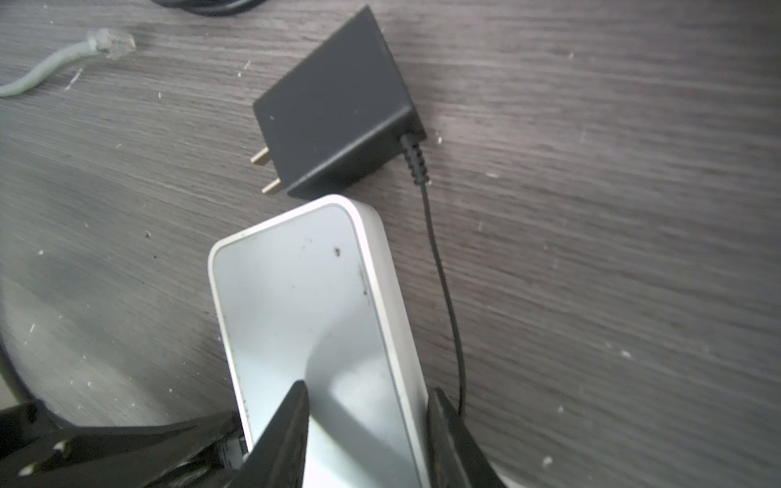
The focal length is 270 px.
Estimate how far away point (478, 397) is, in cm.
9.9
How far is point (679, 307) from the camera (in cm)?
7.9
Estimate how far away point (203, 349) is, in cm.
14.3
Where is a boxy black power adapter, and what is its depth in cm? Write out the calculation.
Position in the image: (334, 114)
Edges: (267, 149), (399, 72)
Span in pixels = √((399 - 267)² + (149 - 72)²) = 153 px
True span ≈ 4.9 cm
Depth = focal length × true span / span in pixels = 270 × 4.9 / 153 = 8.6 cm
